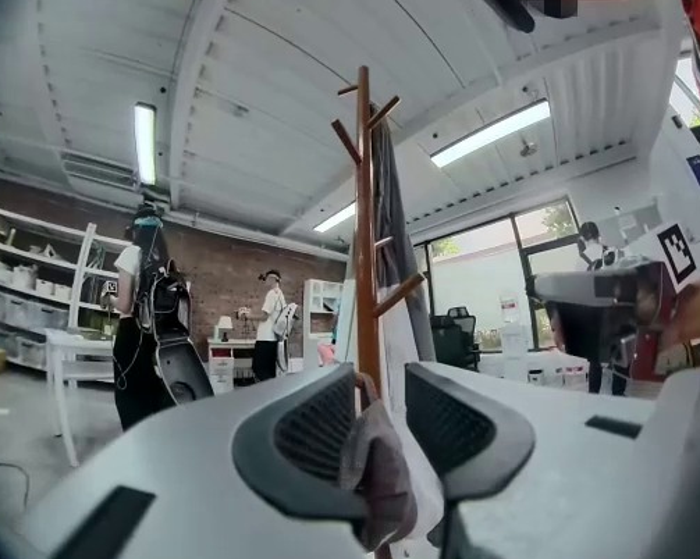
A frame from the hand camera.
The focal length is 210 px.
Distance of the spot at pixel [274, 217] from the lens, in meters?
Approximately 3.585 meters.

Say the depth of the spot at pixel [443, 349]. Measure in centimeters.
Close to 248.5 centimeters.

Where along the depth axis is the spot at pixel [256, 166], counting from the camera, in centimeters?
230.7 centimeters or so.

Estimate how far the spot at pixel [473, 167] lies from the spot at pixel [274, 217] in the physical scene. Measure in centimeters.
roughly 325.1 centimeters

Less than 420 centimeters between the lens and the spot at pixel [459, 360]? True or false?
True

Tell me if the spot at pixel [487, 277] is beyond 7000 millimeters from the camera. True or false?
False

